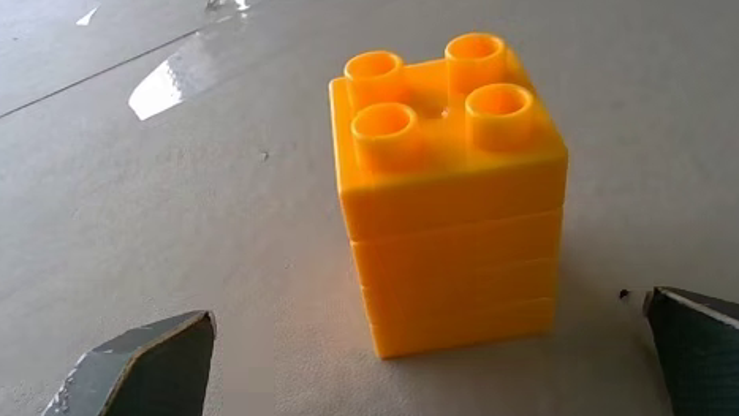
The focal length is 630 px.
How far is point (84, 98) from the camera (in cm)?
19.9
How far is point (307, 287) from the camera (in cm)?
12.7
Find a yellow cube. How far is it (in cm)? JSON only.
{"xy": [451, 196], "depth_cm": 8.8}
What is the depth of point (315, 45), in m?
0.194
